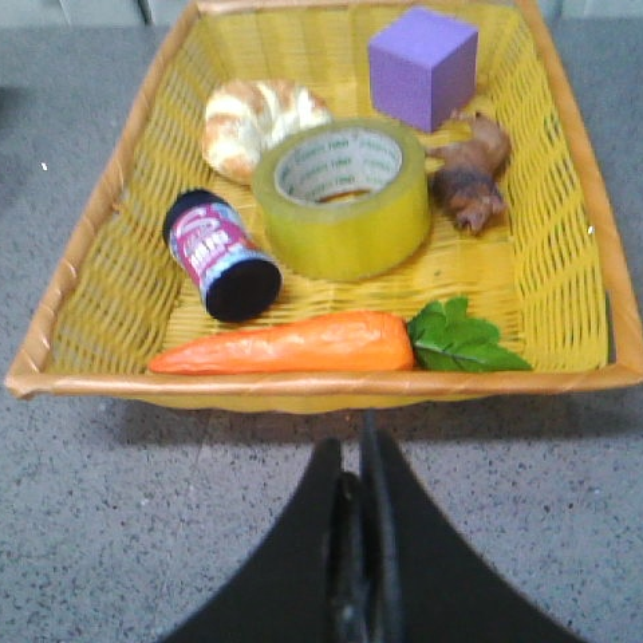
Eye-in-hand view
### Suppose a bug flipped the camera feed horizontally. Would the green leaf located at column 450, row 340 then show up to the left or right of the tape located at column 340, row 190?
Left

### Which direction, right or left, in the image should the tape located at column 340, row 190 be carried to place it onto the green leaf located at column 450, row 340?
Right

